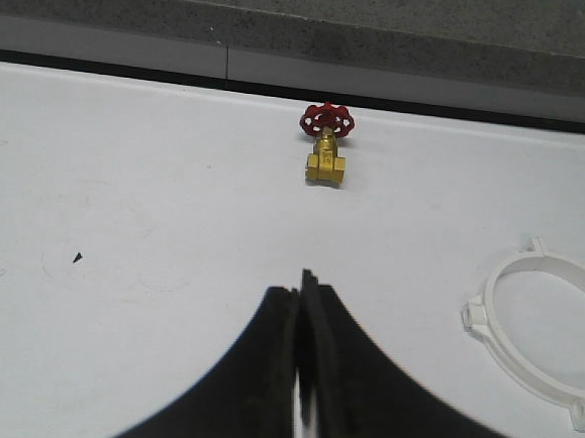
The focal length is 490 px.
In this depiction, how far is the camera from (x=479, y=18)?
49.6cm

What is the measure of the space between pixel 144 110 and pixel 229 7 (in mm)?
131

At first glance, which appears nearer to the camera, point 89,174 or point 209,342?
point 209,342

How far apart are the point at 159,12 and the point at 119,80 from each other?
9.3 cm

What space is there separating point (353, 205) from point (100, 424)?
26.0cm

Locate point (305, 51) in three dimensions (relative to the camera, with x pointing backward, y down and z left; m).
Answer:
(-0.489, -0.166, -0.013)

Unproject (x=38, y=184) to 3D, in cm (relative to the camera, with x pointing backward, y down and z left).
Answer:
(-42.1, -2.9, 21.3)

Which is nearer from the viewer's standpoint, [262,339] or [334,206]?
[262,339]

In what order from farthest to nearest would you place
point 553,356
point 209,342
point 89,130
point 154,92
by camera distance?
1. point 154,92
2. point 89,130
3. point 553,356
4. point 209,342

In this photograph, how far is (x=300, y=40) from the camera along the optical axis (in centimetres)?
47.8

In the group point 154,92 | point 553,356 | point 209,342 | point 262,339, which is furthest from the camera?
point 154,92

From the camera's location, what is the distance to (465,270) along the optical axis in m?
0.417

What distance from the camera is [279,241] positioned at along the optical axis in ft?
1.356

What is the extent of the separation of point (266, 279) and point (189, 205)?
97 millimetres

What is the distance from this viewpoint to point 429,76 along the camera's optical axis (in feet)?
1.650

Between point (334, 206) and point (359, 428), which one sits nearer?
point (359, 428)

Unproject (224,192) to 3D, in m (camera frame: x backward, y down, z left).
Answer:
(-0.440, -0.024, 0.060)

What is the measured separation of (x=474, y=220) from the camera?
454 mm

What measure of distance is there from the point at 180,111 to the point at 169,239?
160mm

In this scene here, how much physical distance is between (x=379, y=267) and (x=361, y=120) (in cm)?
18.7

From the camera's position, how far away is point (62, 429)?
0.307m

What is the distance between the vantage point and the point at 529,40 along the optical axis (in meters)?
0.478

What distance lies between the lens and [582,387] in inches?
14.29
